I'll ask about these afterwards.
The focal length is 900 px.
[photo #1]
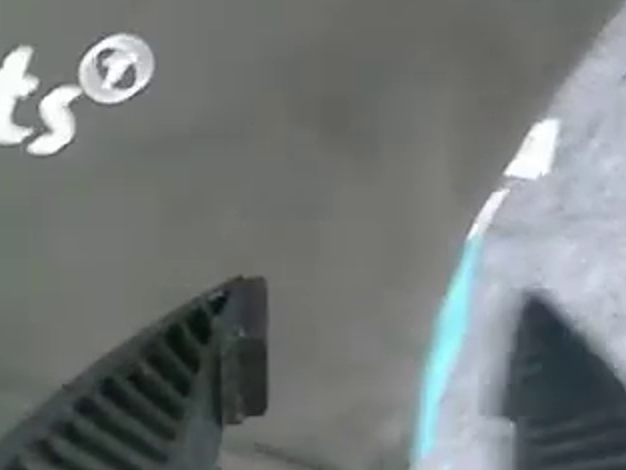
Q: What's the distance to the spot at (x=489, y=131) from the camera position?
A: about 6.9 in
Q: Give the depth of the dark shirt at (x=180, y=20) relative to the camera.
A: about 6.7 in
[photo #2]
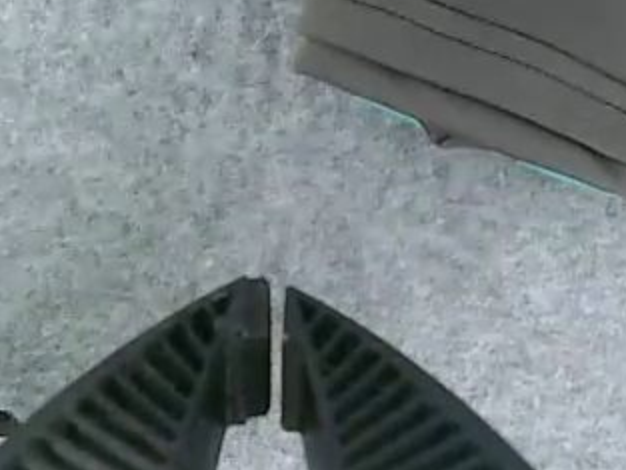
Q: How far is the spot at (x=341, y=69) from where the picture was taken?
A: about 8.1 in
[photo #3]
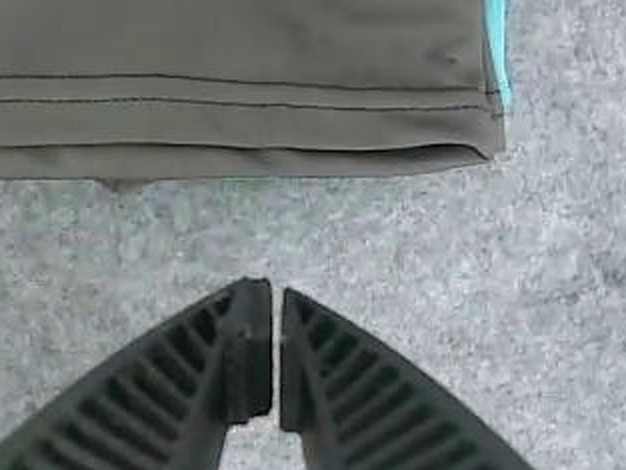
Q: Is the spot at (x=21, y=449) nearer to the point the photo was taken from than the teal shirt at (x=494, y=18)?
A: yep
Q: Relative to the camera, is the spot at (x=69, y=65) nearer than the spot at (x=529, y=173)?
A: yep
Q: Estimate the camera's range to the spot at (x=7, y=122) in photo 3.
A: about 9.1 in
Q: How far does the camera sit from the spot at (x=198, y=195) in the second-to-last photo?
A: about 9.8 in
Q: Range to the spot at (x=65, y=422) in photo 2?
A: about 4.0 in
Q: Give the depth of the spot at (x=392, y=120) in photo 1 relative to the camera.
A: about 6.9 in
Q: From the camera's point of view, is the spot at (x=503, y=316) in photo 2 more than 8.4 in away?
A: yep
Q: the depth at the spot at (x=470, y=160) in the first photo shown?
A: about 7.0 in
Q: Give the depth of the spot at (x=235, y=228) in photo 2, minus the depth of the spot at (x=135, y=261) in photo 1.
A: 2.9 in
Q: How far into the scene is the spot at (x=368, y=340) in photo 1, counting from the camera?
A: about 7.6 in
